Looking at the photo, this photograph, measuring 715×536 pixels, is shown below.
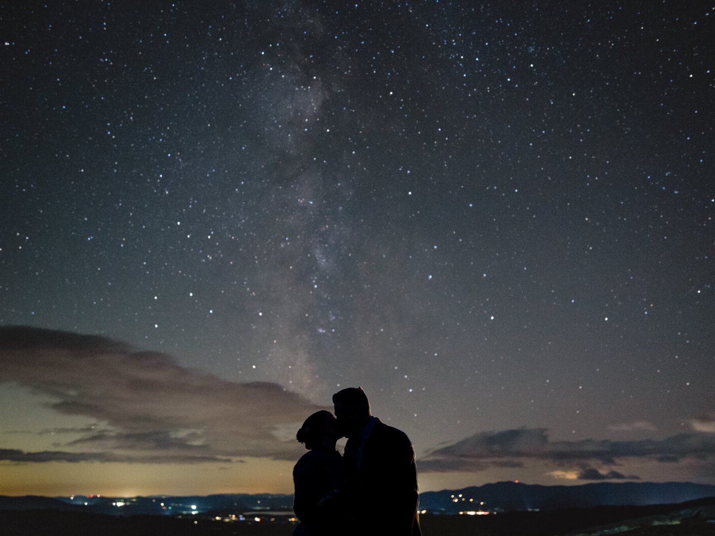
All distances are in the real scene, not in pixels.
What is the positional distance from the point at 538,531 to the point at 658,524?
1988 centimetres

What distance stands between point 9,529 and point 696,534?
7463 centimetres

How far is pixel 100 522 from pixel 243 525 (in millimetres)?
21238

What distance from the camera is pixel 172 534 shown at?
59853mm

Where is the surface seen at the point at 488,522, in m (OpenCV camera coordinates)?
(19.33, 38.42, 73.02)

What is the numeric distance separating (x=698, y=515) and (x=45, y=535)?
70.1 meters

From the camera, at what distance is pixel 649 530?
40.2 meters

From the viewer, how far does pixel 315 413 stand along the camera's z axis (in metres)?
3.45

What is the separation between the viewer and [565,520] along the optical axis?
68.6 m

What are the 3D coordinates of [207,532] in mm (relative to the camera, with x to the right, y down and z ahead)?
(-18239, 32839, 61236)

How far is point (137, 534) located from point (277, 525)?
63.1 feet

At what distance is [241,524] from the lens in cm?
7251

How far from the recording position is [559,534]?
52.6 meters

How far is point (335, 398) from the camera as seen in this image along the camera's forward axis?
3.09 metres

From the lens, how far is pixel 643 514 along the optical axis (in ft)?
218

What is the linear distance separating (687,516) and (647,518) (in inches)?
192

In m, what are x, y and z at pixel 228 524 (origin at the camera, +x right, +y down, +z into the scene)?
(-19.17, 38.97, 74.83)

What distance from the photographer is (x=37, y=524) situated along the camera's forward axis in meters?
69.0
